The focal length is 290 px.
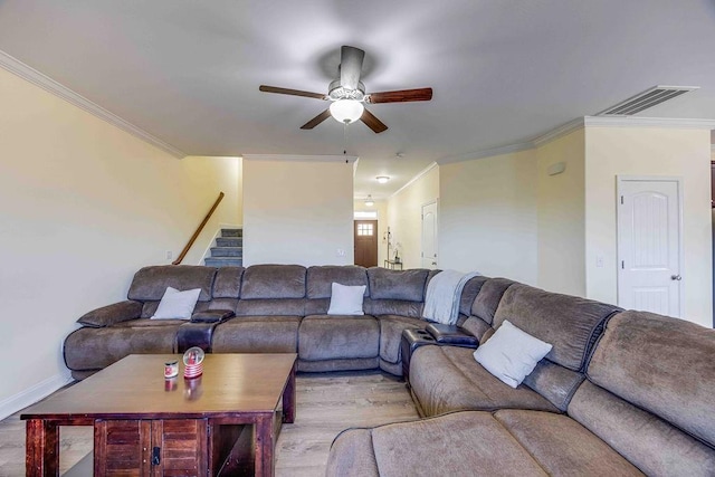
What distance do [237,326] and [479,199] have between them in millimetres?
3951

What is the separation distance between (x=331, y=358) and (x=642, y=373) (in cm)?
229

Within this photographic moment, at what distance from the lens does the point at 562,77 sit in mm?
2479

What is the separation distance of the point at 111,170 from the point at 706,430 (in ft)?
15.7

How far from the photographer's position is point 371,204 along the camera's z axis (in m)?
10.2

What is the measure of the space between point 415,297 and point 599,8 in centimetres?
279

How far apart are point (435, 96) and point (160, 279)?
365 centimetres

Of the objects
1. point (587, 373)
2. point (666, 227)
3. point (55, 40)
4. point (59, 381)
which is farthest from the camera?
point (666, 227)

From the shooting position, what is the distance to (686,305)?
3375mm

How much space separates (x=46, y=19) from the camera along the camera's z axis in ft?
5.99

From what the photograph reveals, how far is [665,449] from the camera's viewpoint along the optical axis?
1.06m

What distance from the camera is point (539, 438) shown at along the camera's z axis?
125cm

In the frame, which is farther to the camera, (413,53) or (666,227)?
(666,227)

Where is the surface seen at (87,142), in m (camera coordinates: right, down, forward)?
(-2.77, -0.99, 3.02)

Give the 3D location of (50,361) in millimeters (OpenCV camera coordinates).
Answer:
(-2705, 1084, 2600)

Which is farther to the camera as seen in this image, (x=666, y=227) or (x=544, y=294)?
(x=666, y=227)

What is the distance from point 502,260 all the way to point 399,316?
2237mm

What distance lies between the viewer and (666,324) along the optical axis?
130 centimetres

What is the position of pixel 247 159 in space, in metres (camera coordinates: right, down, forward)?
(-1.78, -1.28, 4.77)

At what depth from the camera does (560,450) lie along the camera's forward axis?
1181 mm

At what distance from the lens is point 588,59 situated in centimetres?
223

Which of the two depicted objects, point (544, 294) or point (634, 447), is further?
point (544, 294)

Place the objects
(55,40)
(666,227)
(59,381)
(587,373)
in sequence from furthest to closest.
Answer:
(666,227), (59,381), (55,40), (587,373)
